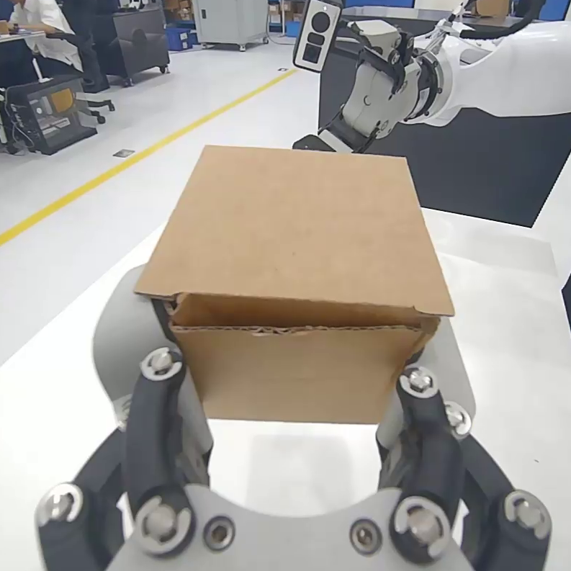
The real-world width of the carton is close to 8.5 centimeters.
